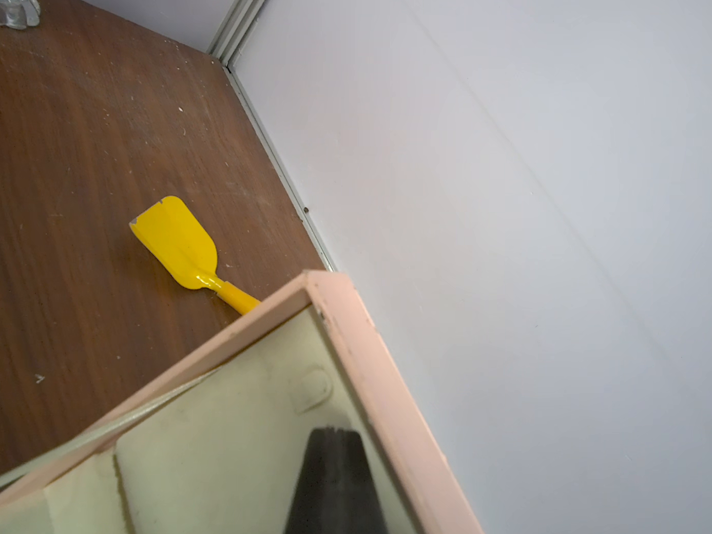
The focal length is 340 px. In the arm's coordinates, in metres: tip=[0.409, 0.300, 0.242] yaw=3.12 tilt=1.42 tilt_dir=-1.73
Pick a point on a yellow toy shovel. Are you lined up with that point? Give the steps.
Yellow toy shovel: at (183, 248)
Where the gripper would land if lowered straight down: (240, 481)
Error right in the image ≈ -0.019 m
Error up in the image ≈ 0.236 m
Image right, in the arm's axes = (cos(yaw), sin(yaw)) = (cos(3.12), sin(3.12)) = (-1.000, 0.022)
Image up, in the arm's axes = (-sin(yaw), cos(yaw)) = (-0.022, -1.000)
Move = error right * image right + error up * image up = -0.019 * (-1.000, 0.022) + 0.236 * (-0.022, -1.000) = (0.014, -0.236) m
New position = tip + move = (0.409, 0.300) + (0.014, -0.236) = (0.423, 0.064) m
Length of the move = sqrt(0.014^2 + (-0.236)^2) = 0.236 m
Lined up (within 0.02 m)? 0.236 >= 0.02, so no
